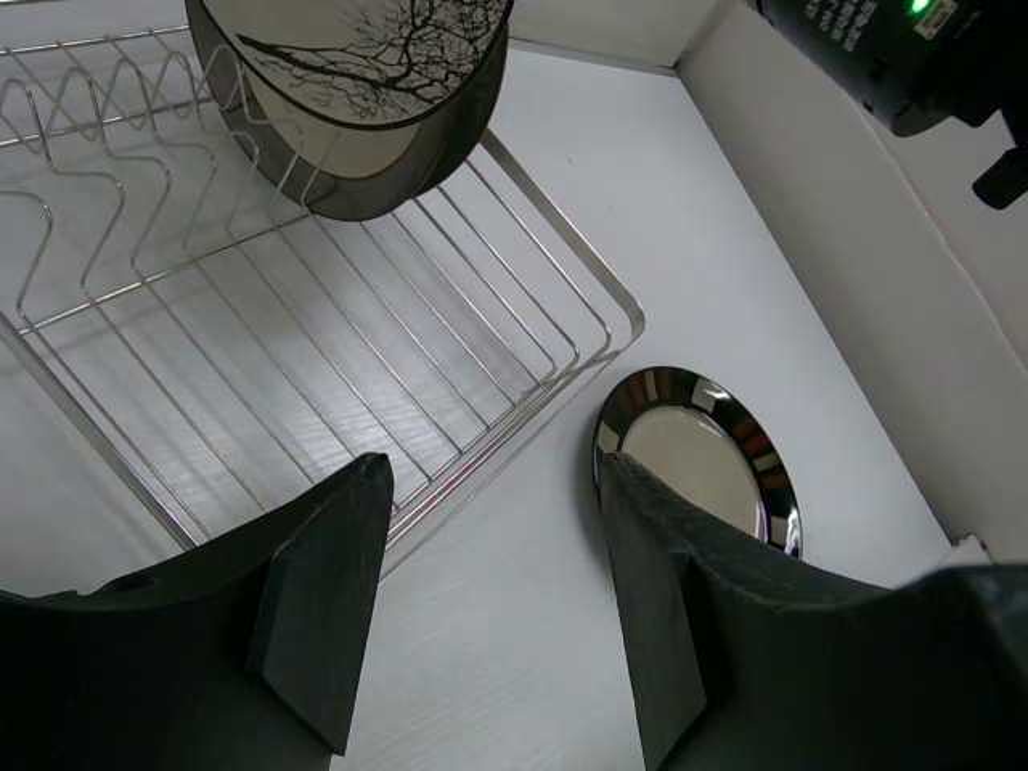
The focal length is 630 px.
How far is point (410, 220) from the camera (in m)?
0.499
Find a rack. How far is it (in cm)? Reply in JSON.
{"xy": [233, 341], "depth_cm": 38.3}
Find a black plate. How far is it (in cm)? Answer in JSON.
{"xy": [651, 389], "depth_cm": 53.7}
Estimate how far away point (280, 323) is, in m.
0.404
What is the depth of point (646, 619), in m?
0.101
